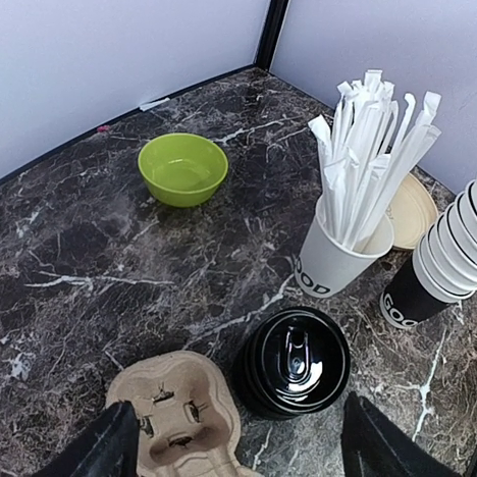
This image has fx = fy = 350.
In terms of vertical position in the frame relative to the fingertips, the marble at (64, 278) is further up.
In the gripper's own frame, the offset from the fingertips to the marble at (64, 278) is 191 millimeters left, 104 millimeters down and 244 millimeters forward.
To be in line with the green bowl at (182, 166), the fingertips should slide 72 millimeters left.
